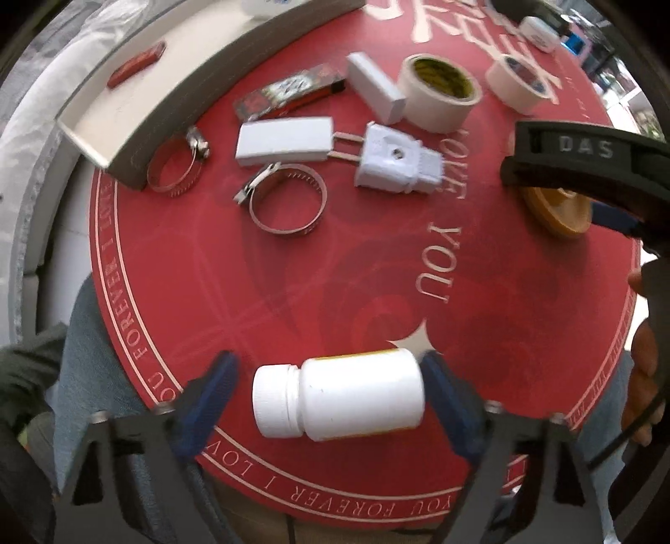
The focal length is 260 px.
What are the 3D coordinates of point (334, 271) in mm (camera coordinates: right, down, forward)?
(3, -7, 120)

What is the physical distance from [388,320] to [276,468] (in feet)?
0.332

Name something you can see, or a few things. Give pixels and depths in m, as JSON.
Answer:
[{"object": "yellow-printed core", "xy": [439, 93], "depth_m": 0.097}, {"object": "round red bench", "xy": [292, 293], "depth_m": 0.119}]

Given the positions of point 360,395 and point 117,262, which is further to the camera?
point 117,262

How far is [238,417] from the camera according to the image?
115 mm

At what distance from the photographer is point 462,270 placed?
12.1 cm

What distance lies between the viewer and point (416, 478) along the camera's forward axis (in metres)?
0.112

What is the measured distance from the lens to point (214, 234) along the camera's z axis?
0.398ft

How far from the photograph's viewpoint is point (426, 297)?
12.0 cm

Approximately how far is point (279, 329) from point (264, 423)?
45 millimetres

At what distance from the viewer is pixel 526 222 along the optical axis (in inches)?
4.86

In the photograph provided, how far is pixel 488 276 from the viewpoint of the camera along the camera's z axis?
121 mm

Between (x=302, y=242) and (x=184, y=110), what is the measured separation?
4.44 inches

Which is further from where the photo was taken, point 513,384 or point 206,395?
point 513,384

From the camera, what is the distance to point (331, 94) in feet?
0.416

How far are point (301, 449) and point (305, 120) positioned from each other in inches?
6.80

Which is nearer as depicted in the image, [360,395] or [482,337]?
[360,395]

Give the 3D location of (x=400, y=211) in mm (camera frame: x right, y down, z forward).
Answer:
(36, -37, 123)
